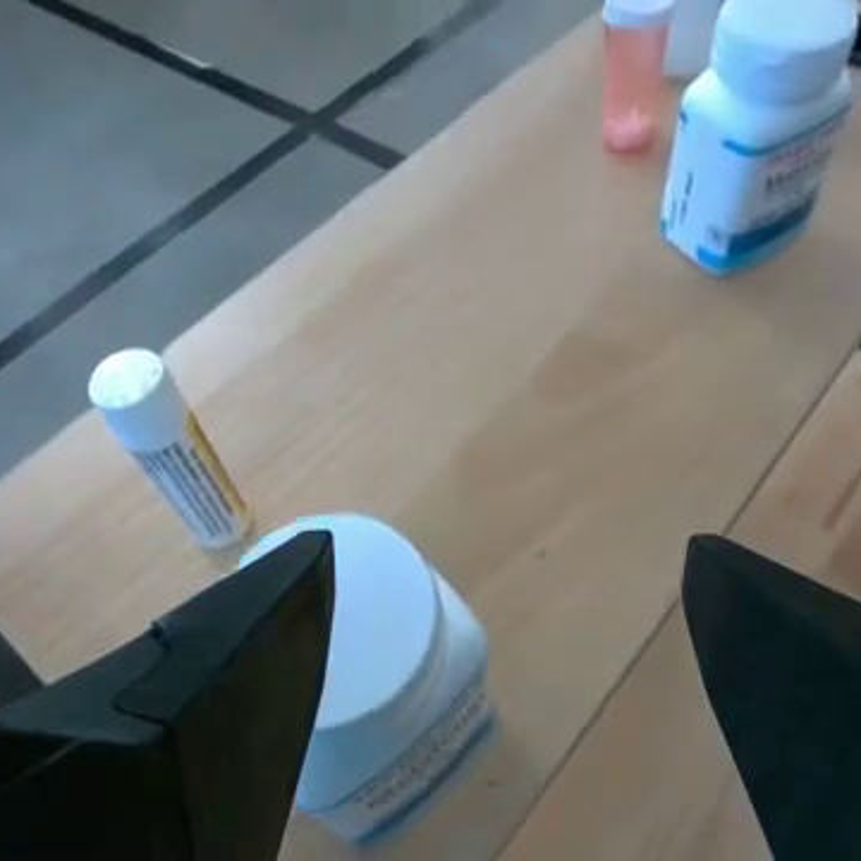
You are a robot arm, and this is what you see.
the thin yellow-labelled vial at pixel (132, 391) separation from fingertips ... 11.5 centimeters
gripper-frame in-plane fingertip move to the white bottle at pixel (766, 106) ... 8.4 centimeters to the right, 7.0 centimeters up
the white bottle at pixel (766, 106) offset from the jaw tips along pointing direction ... 15.8 centimeters
